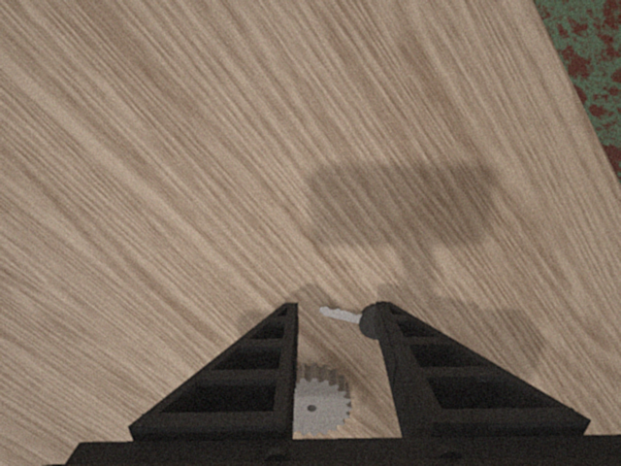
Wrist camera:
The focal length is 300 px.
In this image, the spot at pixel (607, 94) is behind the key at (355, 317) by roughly 37.3 cm.
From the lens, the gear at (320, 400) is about 16.5 cm away.
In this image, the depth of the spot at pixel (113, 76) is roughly 12.0 cm.
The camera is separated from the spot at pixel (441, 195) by 13.4 cm.
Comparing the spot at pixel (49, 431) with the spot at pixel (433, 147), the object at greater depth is the spot at pixel (49, 431).
